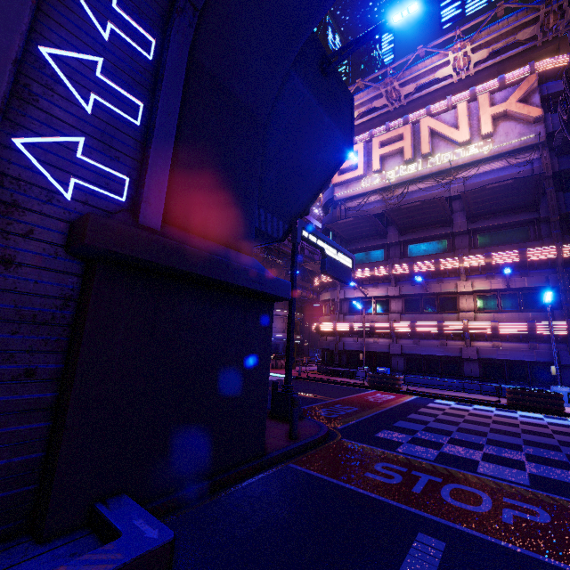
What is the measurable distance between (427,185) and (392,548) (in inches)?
996

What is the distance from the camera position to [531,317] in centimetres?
1823

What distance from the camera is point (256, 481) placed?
5.47 meters

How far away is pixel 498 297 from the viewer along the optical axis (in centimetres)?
1959

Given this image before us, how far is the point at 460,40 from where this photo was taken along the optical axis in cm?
2048

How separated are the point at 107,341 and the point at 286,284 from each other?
3938mm

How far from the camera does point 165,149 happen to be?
508 centimetres

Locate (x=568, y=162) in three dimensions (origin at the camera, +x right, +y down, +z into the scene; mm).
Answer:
(18615, -8036, 18703)

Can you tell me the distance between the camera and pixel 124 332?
13.6 ft

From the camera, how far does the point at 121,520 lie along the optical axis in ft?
11.1

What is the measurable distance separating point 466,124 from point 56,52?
25.7m

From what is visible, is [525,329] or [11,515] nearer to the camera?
[11,515]

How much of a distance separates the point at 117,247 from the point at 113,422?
95.5 inches

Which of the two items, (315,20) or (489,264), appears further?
(489,264)

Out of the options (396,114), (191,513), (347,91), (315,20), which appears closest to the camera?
(191,513)

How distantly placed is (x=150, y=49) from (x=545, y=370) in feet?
80.8

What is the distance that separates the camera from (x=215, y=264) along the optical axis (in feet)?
17.2

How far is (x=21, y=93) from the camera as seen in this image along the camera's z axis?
147 inches

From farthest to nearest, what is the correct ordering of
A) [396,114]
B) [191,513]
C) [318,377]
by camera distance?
[396,114], [318,377], [191,513]

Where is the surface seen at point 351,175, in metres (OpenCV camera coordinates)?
(6.21, -10.30, 26.69)

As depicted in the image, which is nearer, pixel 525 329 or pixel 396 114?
pixel 525 329

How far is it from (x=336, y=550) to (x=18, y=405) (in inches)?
173

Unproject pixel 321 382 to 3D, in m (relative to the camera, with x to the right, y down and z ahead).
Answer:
(2.80, 7.40, 21.62)
